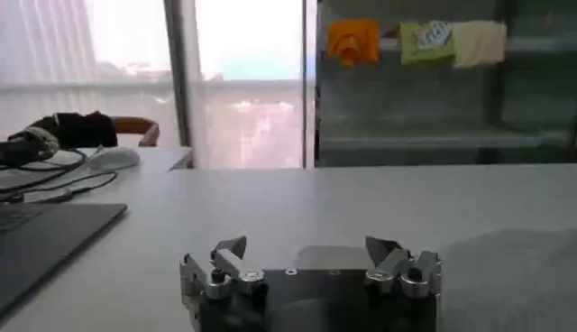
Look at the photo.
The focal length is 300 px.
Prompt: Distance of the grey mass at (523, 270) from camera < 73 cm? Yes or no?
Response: Yes

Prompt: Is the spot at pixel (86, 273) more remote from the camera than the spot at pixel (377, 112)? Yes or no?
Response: No

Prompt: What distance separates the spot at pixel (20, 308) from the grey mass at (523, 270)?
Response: It comes to 46.8 cm.

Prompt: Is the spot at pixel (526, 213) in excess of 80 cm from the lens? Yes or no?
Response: No

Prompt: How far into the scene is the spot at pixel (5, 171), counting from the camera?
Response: The spot at pixel (5, 171) sits about 58.5 cm away.

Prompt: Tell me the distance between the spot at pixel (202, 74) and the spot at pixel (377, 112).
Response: Just about 97.5 cm.

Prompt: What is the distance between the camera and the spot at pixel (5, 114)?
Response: 174.8 cm or so.

